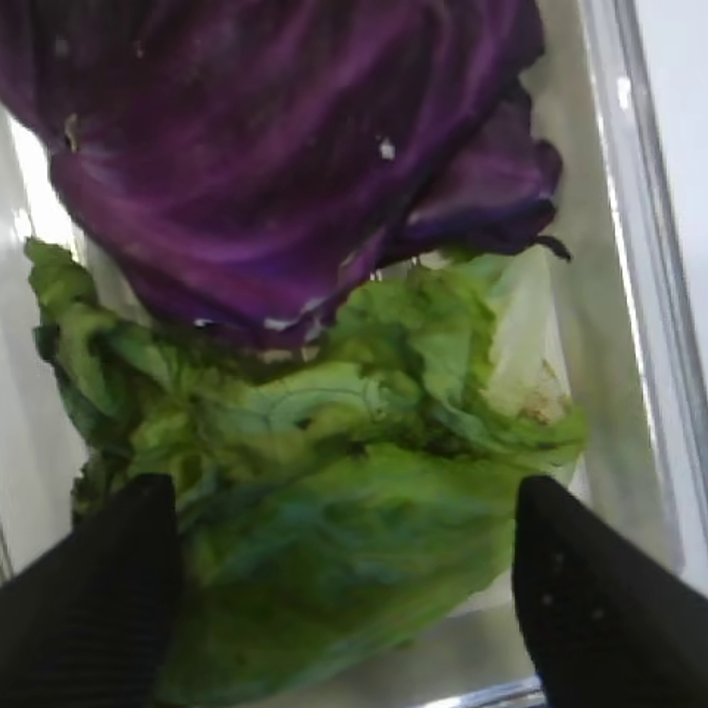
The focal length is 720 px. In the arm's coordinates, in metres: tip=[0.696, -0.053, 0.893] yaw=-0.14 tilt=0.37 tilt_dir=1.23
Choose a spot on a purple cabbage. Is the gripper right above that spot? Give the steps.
Purple cabbage: at (257, 154)
Spot straight below the gripper: (336, 495)
Gap right in the image: about -0.015 m
Gap up in the image: about 0.066 m
Image right, in the arm's axes = (cos(yaw), sin(yaw)) = (cos(-0.14), sin(-0.14)) = (0.990, -0.140)
Image up, in the arm's axes = (-sin(yaw), cos(yaw)) = (0.140, 0.990)
Move = gap right * image right + gap up * image up = -0.015 * (0.990, -0.140) + 0.066 * (0.140, 0.990) = (-0.006, 0.067) m
Target = tip + move = (0.696, -0.053) + (-0.006, 0.067) = (0.690, 0.014) m
Length of the move = sqrt((-0.006)^2 + 0.067^2) = 0.067 m
Lined up (within 0.02 m)? 0.067 >= 0.02, so no
